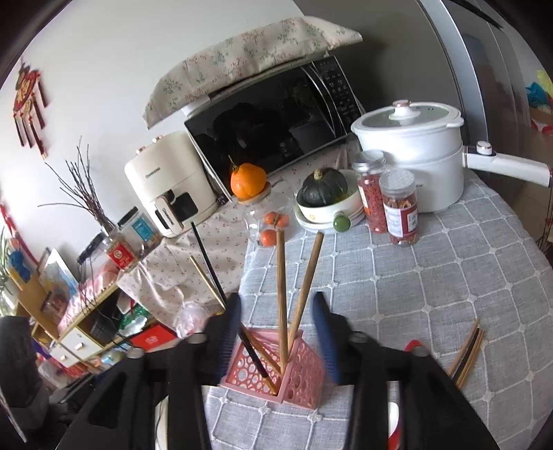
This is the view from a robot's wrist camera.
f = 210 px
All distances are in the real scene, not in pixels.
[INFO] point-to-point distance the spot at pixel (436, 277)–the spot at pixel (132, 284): 840 millimeters
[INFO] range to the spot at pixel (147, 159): 481 millimeters
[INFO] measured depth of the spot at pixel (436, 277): 248 millimeters
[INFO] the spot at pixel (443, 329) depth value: 191 millimeters
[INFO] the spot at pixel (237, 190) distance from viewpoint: 428 millimeters
